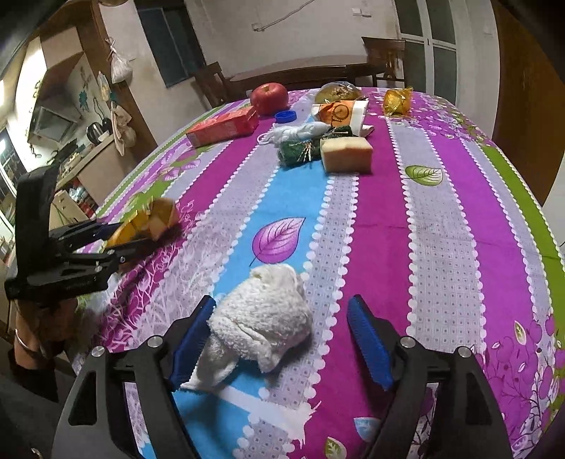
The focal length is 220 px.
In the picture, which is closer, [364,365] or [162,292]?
[364,365]

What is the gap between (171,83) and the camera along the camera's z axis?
51.92 inches

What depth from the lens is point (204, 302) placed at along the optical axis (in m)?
0.103

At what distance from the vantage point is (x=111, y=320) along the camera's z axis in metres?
0.154

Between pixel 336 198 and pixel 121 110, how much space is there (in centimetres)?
169.9

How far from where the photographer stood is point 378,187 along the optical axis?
0.610 ft

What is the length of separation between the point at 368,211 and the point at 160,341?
0.555ft

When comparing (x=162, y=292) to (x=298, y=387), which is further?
(x=162, y=292)

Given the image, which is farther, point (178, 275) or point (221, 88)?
point (221, 88)

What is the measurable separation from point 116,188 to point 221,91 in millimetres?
1908

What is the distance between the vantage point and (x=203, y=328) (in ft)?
0.302

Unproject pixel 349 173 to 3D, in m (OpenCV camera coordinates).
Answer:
(0.069, -0.070, 0.209)

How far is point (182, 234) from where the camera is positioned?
20.7 centimetres

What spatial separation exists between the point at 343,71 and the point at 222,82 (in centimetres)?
143.4

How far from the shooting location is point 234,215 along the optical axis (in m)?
0.205

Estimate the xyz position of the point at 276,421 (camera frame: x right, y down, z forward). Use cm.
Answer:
(-0.3, 9.8, 8.9)

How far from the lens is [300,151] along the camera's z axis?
0.752 ft

